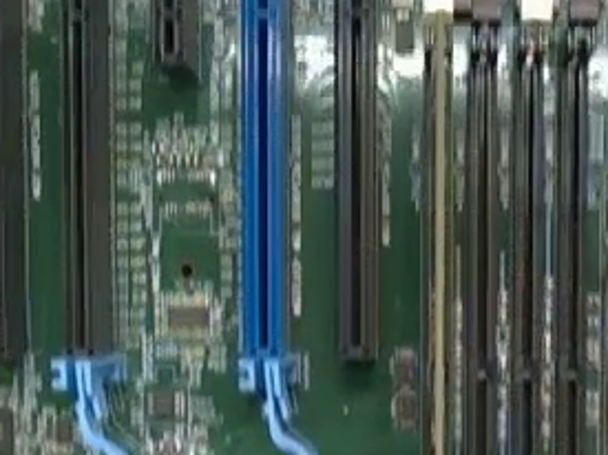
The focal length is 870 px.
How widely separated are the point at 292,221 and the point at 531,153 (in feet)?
0.186

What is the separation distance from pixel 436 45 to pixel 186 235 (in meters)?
0.071

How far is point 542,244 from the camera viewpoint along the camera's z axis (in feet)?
0.637

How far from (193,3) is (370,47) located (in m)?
0.042

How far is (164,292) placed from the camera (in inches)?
8.19

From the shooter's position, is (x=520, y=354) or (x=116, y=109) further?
(x=116, y=109)

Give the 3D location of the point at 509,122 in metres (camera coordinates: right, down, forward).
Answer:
(0.047, -0.024, 0.197)

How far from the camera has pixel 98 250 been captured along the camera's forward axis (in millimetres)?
209

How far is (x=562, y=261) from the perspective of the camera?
0.634 feet

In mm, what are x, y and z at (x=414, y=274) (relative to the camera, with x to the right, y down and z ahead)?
(26, 11, 199)

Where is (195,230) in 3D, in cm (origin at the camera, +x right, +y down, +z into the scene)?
(-2.4, 0.1, 20.8)

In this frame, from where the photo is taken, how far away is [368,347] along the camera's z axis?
0.194 meters

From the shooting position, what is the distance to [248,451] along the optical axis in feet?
0.663

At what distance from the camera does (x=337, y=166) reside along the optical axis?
0.198 metres

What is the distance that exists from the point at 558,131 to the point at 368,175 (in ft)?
0.145

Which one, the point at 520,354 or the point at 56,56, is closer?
the point at 520,354

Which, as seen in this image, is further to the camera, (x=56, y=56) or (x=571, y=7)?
(x=56, y=56)

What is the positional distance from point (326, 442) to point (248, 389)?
22 millimetres

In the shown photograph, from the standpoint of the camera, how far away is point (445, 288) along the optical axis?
197mm

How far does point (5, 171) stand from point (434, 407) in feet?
0.367

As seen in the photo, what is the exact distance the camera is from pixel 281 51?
0.203m
